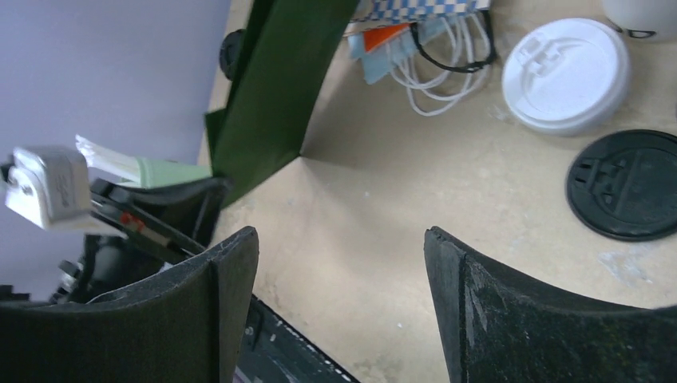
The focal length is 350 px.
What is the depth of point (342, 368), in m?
0.461
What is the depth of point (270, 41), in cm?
30.0
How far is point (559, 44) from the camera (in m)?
0.276
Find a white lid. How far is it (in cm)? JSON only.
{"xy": [568, 64], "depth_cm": 27.4}
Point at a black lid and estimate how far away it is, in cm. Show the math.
Location: (621, 179)
Edges: (621, 132), (621, 239)
Size in the image = 239 - 132 = 107 px
True size ≈ 8.5 cm
Depth = focal length · true size / size in the image = 350 · 8.5 / 107 = 27.8 cm
